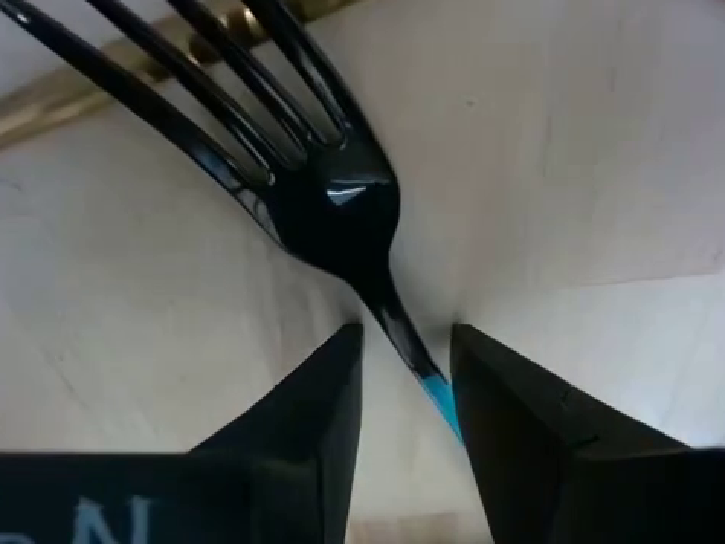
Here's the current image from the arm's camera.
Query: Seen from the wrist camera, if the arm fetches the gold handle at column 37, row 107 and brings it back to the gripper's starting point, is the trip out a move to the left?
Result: Yes.
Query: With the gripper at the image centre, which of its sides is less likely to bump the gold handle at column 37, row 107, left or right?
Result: Right.
